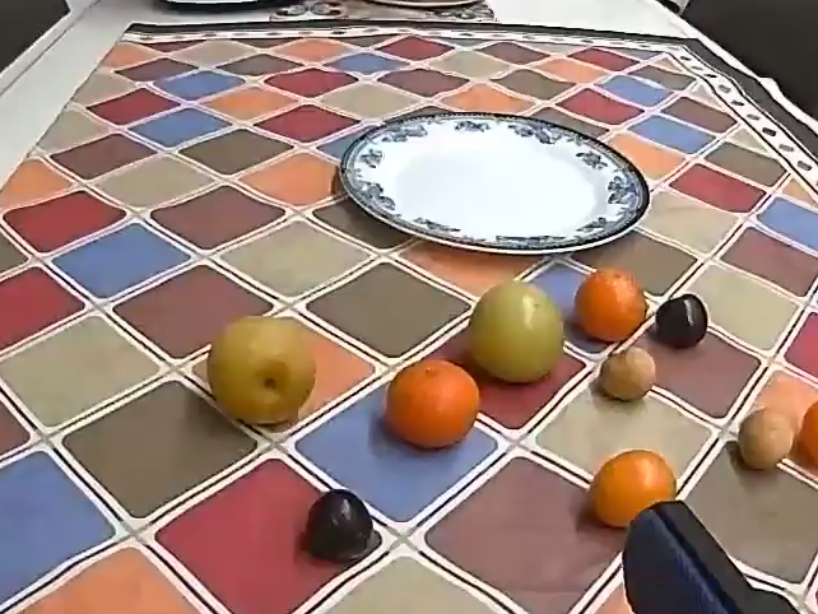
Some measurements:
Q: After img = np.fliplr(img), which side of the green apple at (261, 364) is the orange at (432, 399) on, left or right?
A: left
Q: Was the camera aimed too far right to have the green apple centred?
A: yes
